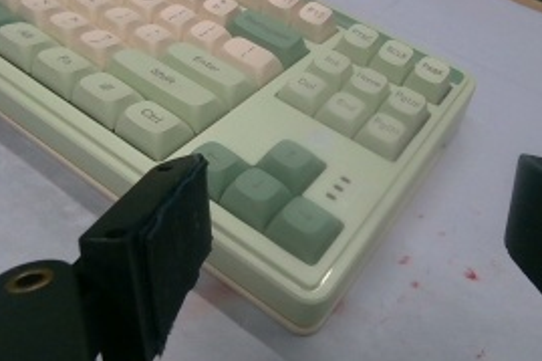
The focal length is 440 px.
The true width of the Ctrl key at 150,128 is 2 centimeters.
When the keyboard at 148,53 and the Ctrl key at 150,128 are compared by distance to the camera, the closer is the Ctrl key.
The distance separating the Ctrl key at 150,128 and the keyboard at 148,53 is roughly 5 centimeters.
